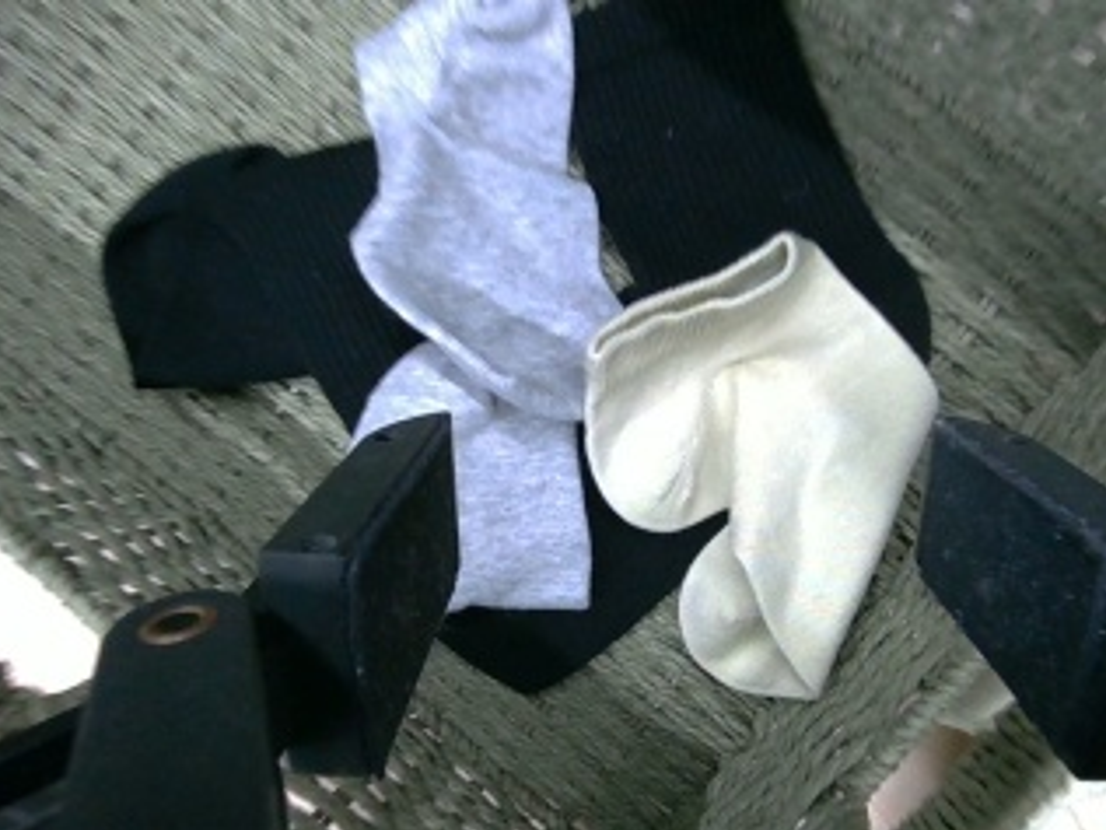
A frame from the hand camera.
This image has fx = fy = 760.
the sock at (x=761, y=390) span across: 8.2 centimeters
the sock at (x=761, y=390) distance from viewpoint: 21.8 centimeters
